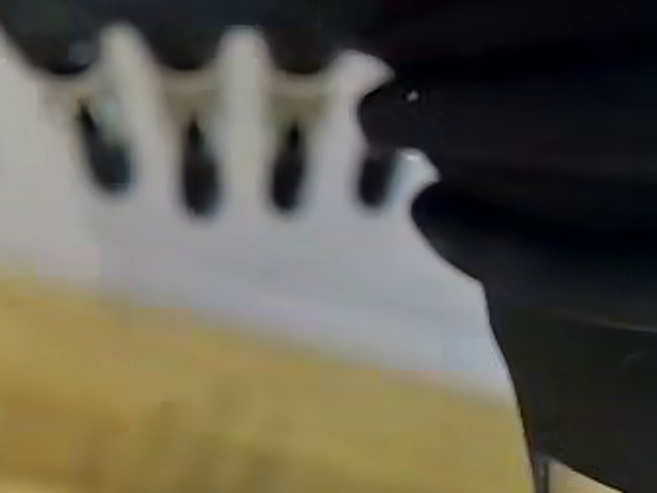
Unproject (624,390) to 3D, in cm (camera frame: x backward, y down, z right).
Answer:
(-8.1, 1.9, 3.8)

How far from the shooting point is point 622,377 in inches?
3.16

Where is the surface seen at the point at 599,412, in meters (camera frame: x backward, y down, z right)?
(-0.084, 0.022, 0.036)

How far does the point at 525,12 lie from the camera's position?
6.4 centimetres

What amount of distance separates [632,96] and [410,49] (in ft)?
0.08

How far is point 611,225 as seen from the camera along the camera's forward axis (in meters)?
0.07

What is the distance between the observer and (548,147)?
64 millimetres

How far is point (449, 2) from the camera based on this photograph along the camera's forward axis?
67mm

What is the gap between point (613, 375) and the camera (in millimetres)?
81

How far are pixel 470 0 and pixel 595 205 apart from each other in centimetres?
2.5

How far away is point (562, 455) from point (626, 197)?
0.144 ft

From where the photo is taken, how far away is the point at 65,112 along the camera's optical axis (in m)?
0.14

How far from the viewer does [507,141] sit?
66mm

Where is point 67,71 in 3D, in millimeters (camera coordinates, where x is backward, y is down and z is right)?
(-121, -35, -52)

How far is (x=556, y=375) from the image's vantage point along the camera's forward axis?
0.09m
